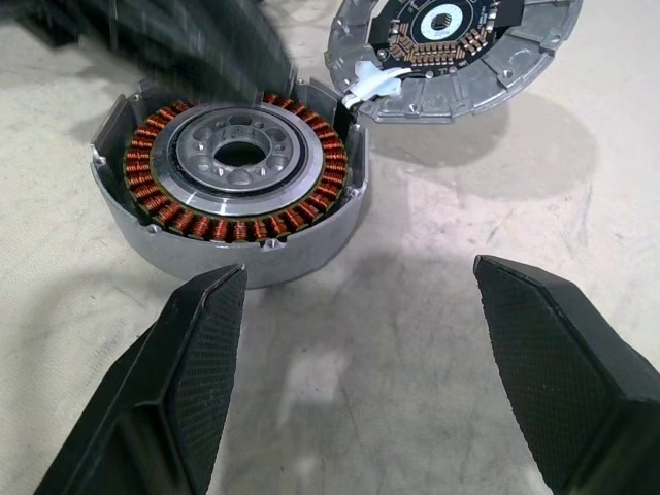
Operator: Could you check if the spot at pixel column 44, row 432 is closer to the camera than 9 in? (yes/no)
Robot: Yes
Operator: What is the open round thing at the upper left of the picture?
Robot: an electric motor with copper coils
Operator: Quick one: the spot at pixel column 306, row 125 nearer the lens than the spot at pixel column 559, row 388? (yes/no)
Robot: No
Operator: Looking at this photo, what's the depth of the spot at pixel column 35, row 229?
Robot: 4.7 in
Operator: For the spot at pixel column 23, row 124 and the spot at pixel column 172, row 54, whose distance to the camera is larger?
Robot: The spot at pixel column 23, row 124
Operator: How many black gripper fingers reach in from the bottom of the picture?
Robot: There are two black gripper fingers.
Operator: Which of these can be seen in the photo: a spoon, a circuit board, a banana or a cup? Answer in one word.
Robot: Circuit board
